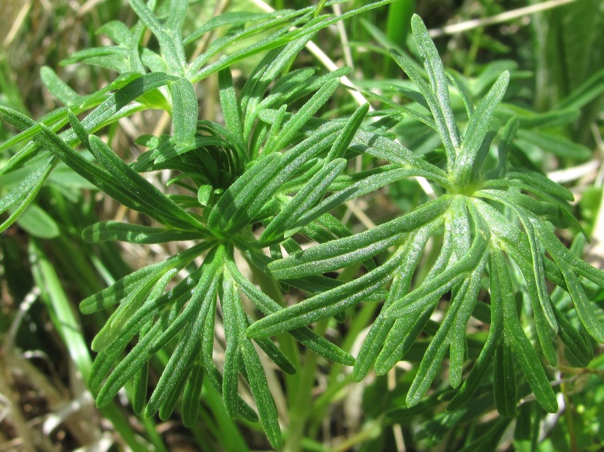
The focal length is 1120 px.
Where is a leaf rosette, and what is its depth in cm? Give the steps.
Pixel: (471, 252)
Opposite edges: (416, 16), (503, 412)
Apparent size = √((503 - 416)² + (412 - 16)²) = 405 px
True size ≈ 6.2 cm
Depth = focal length × true size / apparent size = 1120 × 6.2 / 405 = 17.1 cm
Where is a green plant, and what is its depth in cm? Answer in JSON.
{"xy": [290, 207], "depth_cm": 16.5}
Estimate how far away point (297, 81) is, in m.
0.19
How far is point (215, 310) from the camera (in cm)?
17.5
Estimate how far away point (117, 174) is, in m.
0.17
